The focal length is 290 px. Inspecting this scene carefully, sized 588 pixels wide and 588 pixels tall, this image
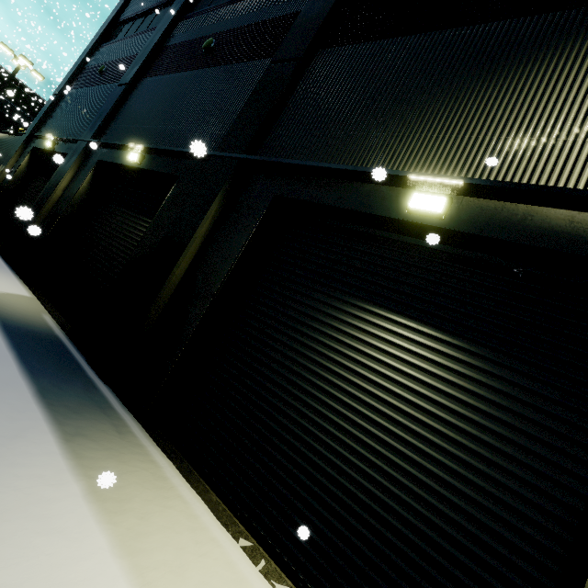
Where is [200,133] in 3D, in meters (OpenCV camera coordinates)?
(-2.30, -3.96, 7.27)

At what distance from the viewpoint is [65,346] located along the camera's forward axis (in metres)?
5.80

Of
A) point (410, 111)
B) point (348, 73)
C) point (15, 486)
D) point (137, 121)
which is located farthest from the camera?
point (137, 121)

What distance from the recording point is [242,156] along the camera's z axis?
568 cm

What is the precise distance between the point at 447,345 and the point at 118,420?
465 centimetres

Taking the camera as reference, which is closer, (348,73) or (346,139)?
(346,139)

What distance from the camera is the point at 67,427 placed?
11.9 feet

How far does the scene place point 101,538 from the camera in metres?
2.53

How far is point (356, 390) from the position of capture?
376 centimetres

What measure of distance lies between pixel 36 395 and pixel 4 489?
1.75 meters

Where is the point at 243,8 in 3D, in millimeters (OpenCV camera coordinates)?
(-1498, -8536, 8797)

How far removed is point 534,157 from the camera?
3467mm

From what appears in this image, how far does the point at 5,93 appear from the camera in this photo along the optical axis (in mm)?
41781

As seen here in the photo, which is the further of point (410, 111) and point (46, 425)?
point (410, 111)

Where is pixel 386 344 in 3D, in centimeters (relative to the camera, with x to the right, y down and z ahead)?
(119, 65, 379)

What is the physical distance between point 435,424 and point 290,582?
243 centimetres

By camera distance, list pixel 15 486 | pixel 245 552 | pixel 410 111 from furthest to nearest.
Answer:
pixel 410 111 > pixel 245 552 > pixel 15 486

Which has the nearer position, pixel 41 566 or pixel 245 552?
pixel 41 566

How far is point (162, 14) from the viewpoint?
12.9 meters

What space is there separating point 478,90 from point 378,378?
423 centimetres

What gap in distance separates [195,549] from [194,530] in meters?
0.24

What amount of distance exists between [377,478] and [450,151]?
4.24 m

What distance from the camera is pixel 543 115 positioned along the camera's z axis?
360cm
